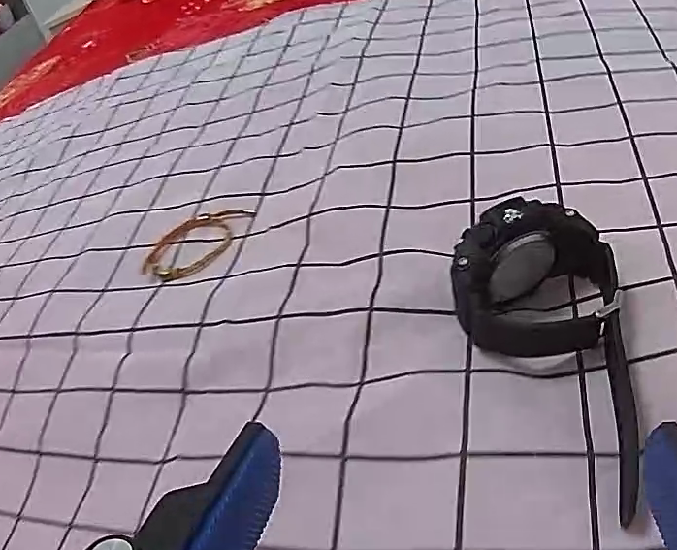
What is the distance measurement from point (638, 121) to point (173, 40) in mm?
624

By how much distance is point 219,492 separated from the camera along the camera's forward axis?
0.309ft

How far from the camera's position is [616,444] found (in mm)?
196

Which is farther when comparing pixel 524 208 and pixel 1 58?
pixel 1 58

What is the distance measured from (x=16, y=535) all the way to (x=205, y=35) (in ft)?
1.993

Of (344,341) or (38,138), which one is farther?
(38,138)

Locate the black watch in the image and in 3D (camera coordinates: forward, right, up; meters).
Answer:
(532,277), at (0.239, 0.081, -0.001)

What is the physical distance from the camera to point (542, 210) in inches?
9.09

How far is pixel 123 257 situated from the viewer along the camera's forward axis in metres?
0.390

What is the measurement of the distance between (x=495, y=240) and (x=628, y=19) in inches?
12.41

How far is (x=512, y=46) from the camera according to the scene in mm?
429

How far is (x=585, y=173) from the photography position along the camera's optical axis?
0.983 feet

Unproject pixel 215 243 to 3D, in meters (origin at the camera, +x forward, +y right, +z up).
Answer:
(0.366, -0.077, 0.019)

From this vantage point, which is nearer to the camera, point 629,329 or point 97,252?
point 629,329

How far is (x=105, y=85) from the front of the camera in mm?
678

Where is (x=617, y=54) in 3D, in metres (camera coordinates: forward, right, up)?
(0.376, 0.195, 0.163)

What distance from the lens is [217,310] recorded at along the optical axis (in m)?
0.318

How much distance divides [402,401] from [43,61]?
43.43 inches
